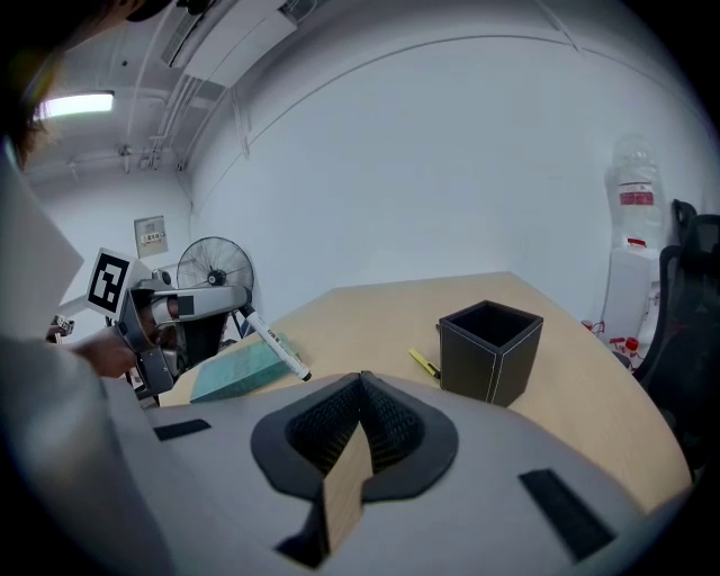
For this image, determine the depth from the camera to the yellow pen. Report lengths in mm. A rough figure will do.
268 millimeters
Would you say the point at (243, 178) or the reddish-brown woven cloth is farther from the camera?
Not found
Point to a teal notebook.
(239, 370)
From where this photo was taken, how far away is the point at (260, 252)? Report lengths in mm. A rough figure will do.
1340 millimeters
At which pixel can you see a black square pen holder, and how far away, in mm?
(489, 352), 120 millimeters
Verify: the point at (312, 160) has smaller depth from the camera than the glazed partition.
Not in frame
